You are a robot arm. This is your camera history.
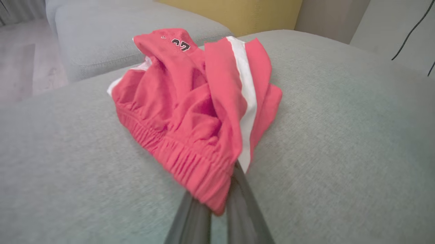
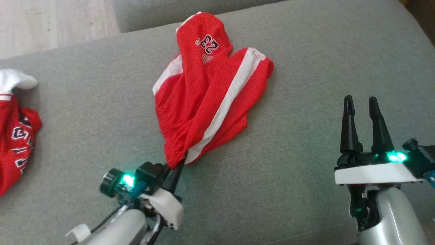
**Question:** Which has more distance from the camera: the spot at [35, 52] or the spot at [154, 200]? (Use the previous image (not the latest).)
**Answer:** spot at [35, 52]

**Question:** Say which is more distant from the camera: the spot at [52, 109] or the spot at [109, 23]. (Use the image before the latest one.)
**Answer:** spot at [109, 23]

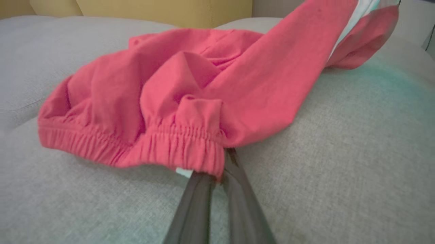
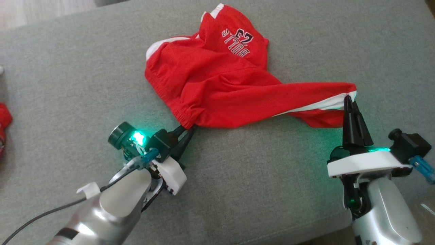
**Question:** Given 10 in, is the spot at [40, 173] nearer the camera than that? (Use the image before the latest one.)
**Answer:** Yep

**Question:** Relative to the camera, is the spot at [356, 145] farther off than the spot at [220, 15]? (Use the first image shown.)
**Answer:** Nope

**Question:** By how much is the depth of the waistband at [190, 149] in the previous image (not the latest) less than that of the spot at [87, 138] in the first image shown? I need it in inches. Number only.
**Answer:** 3.2

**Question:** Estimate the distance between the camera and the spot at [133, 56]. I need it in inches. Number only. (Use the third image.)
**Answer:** 4.7

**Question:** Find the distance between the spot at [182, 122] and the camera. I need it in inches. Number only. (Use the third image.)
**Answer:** 3.5

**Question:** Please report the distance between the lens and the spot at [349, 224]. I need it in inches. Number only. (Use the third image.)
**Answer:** 3.5

